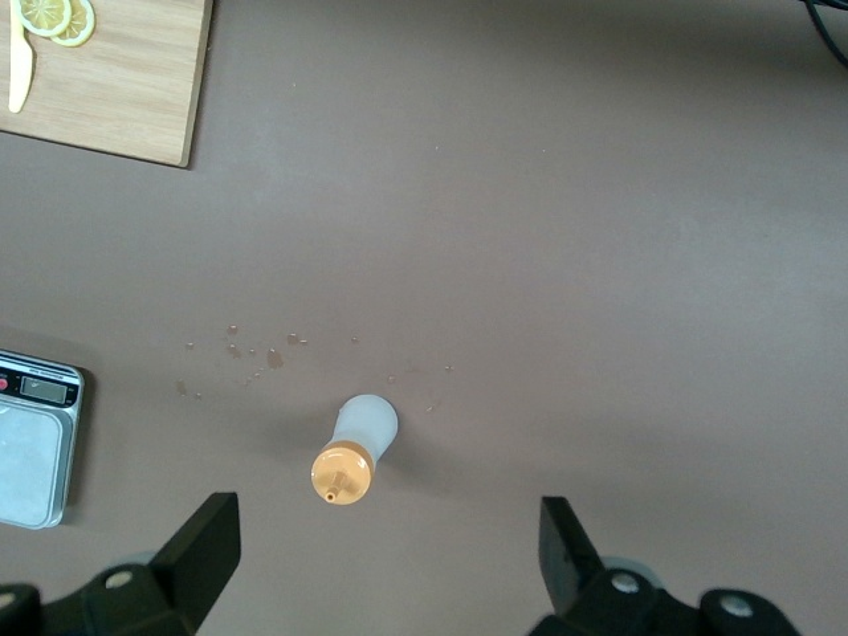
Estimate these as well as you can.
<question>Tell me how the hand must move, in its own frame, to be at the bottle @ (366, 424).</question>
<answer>left by 4.9cm, down by 9.0cm and forward by 35.9cm</answer>
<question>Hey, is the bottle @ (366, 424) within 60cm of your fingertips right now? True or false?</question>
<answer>true</answer>
